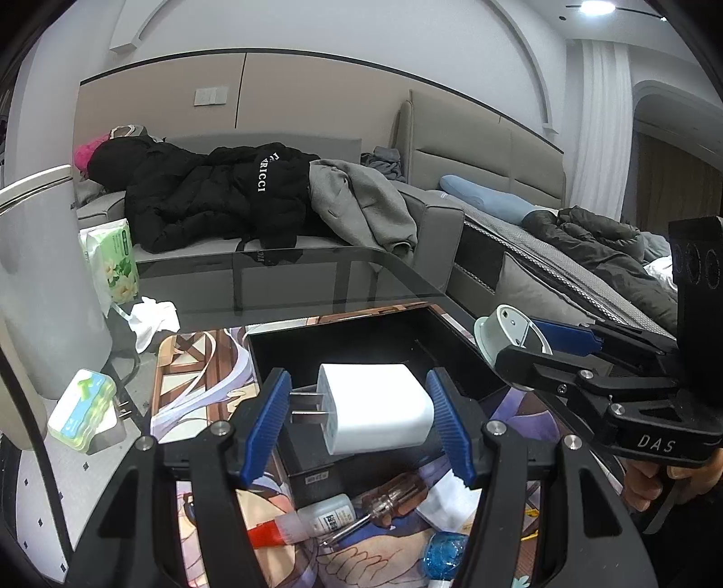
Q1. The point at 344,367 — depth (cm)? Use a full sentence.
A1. Along the camera's viewing axis, the point at 344,367 is 12.1 centimetres out.

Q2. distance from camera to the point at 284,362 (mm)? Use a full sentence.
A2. Relative to the camera, the point at 284,362 sits at a depth of 212 millimetres.

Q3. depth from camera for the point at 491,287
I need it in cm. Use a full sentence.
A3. The distance between the lens and the point at 491,287 is 99.3 centimetres.

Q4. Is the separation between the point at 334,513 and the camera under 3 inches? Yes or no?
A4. no

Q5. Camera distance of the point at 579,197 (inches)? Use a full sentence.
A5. In this image, the depth of the point at 579,197 is roughly 72.0 inches.

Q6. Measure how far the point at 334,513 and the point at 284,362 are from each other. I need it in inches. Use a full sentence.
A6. The point at 334,513 and the point at 284,362 are 4.8 inches apart.

